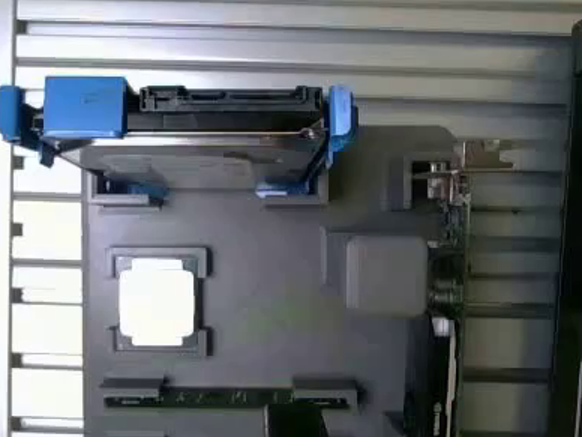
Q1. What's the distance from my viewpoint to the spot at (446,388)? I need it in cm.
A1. 27.2 cm

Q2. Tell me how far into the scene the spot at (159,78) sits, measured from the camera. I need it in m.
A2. 0.353 m

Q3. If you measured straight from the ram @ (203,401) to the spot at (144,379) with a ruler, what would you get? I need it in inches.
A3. 1.4 in

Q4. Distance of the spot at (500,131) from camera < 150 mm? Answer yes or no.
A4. no

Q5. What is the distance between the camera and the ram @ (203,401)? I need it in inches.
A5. 13.3 in

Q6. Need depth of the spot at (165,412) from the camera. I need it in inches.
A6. 13.3 in

